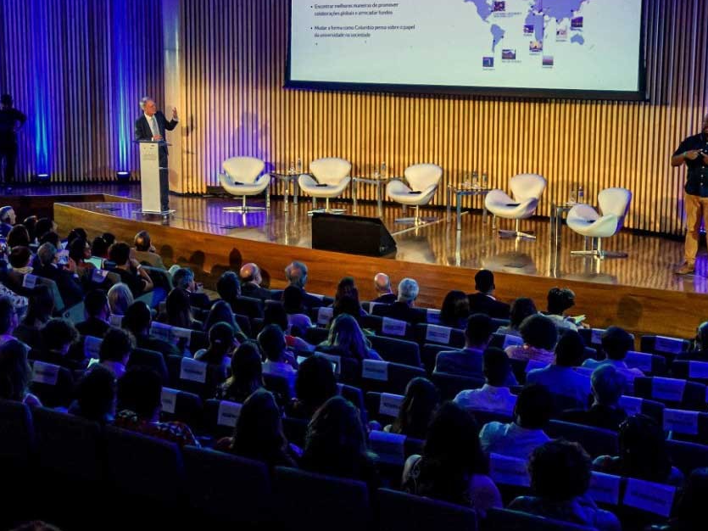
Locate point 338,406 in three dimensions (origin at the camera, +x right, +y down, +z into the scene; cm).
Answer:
(-6, 56, 494)

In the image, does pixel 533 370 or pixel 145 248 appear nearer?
pixel 533 370

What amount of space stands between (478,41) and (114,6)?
21.6ft

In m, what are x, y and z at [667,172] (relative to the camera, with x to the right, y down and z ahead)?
(3.19, -0.95, 13.35)

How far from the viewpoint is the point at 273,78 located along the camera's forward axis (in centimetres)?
1625

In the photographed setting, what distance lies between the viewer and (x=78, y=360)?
657 centimetres

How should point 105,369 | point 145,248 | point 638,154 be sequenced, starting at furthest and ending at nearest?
point 638,154 → point 145,248 → point 105,369

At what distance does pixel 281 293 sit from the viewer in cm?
941

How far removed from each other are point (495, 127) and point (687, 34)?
2.39 meters

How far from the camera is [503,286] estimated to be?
11235mm

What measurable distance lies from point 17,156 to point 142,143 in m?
4.54

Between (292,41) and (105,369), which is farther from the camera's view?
(292,41)

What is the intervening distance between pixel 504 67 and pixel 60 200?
20.8ft

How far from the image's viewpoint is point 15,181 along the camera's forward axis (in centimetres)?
1810

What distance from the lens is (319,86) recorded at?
51.3ft

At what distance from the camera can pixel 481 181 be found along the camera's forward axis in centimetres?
1479

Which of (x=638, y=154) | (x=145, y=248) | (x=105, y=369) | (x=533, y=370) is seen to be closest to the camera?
(x=105, y=369)

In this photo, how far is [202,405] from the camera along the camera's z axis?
19.5 feet

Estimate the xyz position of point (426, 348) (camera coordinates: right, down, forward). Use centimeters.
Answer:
(43, 50, 765)

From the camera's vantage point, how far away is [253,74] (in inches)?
644

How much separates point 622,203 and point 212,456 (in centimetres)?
795

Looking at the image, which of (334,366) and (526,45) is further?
(526,45)

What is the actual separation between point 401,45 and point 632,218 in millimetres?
3328
